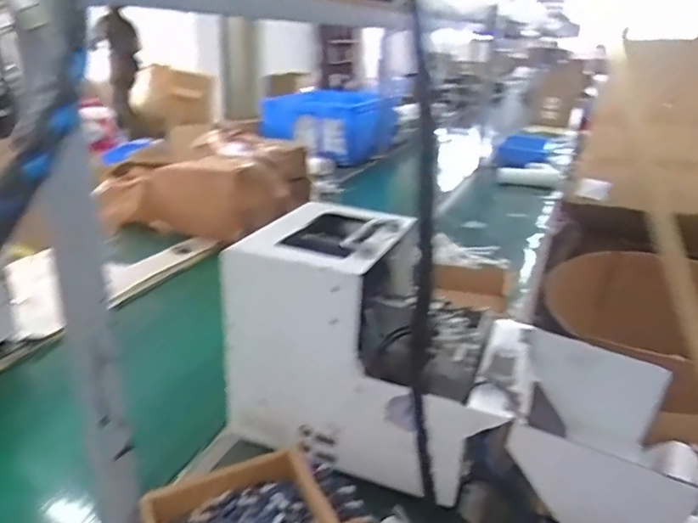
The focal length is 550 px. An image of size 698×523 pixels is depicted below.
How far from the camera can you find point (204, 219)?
1369 millimetres

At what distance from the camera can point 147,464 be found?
4.302ft

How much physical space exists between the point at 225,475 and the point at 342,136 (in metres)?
1.702

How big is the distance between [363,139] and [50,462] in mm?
1550

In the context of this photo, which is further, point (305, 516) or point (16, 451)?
point (16, 451)

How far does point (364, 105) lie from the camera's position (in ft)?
7.596

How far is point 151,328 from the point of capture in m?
1.267

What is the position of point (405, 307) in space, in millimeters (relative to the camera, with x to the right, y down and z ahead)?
(70, 57, 687)

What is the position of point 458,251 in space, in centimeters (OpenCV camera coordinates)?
(26.4, -2.4, 134.0)

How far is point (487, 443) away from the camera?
63.6cm

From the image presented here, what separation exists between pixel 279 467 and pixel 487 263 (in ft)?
2.822

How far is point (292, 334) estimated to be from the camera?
63.8 centimetres

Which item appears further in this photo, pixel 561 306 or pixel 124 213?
pixel 561 306

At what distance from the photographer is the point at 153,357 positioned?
50.21 inches

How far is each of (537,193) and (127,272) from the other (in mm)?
1558

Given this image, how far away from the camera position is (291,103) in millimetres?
2173

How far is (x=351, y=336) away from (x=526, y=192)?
5.625 feet

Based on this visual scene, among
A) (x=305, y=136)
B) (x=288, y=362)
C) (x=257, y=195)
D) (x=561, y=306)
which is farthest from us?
(x=305, y=136)

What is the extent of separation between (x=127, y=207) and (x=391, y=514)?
3.547ft

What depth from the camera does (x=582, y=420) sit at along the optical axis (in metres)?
0.792

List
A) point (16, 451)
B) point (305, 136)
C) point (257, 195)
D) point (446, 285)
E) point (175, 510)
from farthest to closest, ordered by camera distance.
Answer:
point (305, 136), point (257, 195), point (446, 285), point (16, 451), point (175, 510)

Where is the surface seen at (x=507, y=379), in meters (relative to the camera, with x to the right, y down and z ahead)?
(0.177, 0.133, 0.620)
